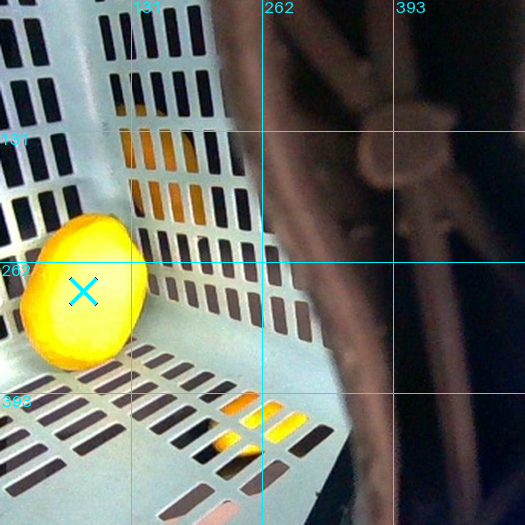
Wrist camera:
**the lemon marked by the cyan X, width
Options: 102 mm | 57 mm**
57 mm

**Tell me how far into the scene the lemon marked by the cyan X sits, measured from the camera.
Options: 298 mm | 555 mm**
298 mm

